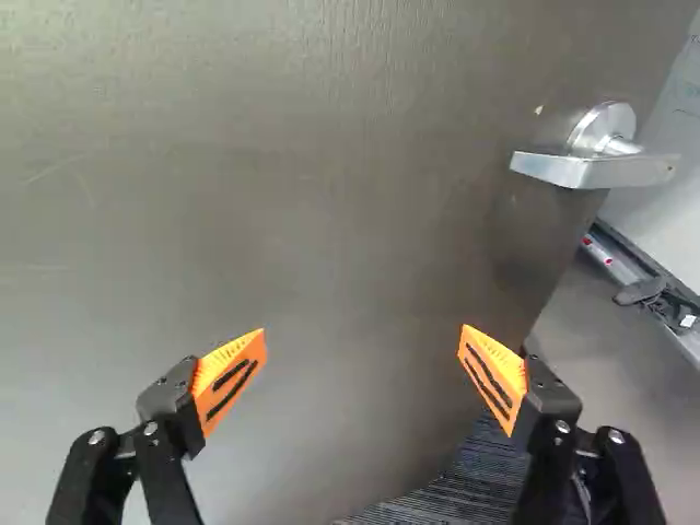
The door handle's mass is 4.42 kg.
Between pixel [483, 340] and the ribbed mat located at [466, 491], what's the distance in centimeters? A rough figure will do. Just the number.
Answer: 99
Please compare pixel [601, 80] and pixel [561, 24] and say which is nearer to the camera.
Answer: pixel [561, 24]
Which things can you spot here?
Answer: A door, a silver handle, orange-tipped gripper fingers, a dark ribbed floor covering and a whitish surface.
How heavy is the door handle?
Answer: The door handle has a mass of 4.42 kg.
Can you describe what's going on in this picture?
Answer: A gripper with two orange-tipped black fingers is held in front of a large grey-brown door. A silver handle sticks out at the upper right, and past the door's edge there is a pale surface with some dark and silvery items along it. A dark, striped floor covering shows at the bottom.
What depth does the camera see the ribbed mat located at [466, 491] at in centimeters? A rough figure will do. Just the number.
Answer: 83
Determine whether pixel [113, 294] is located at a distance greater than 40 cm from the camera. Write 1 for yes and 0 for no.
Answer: 0
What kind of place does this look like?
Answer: It looks like an indoor space by a door, with a dark ribbed floor covering below.
